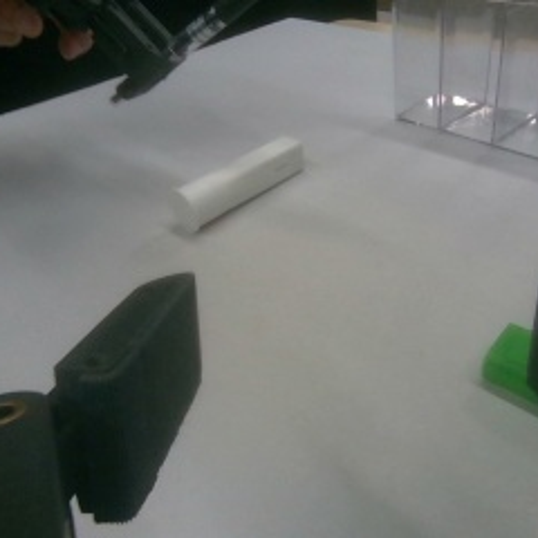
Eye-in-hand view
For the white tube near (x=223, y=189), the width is 2.2 centimetres.
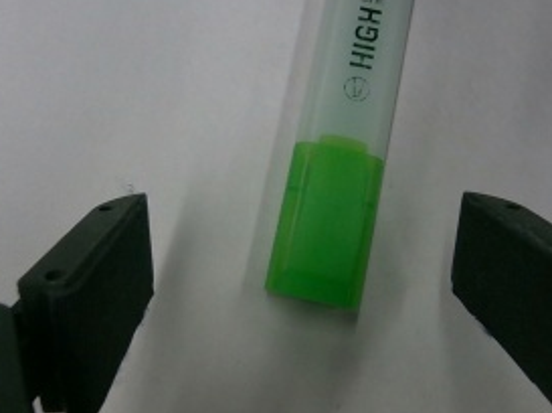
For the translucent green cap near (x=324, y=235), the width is 2.3 centimetres.
